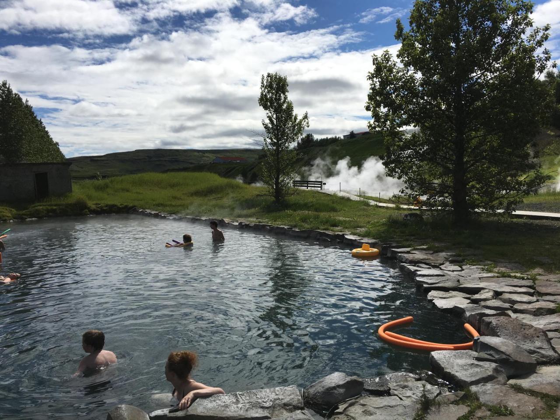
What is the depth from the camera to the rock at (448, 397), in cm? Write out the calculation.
Edges: (435, 399), (463, 396)
Physical size across the view ~ 27.4 cm
Apparent size = sqrt((463 - 435)**2 + (399 - 396)**2) = 28 px
Focal length ~ 410 px
Distance = focal length * physical size / apparent size = 410 * 27.4 / 28 = 401.2 cm
